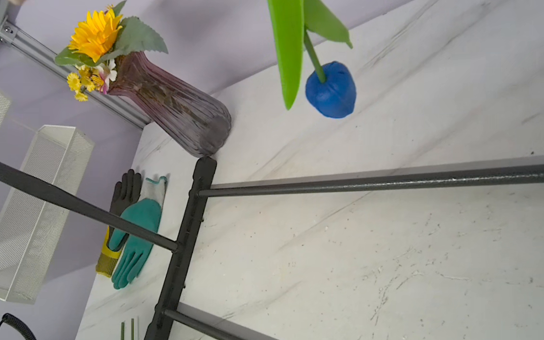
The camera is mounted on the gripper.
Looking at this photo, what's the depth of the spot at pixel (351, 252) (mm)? 359
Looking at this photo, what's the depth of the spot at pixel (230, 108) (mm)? 609
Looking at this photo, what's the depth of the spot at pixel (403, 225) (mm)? 343
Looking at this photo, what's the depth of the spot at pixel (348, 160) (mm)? 411
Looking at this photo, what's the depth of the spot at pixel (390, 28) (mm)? 461
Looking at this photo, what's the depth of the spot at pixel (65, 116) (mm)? 709
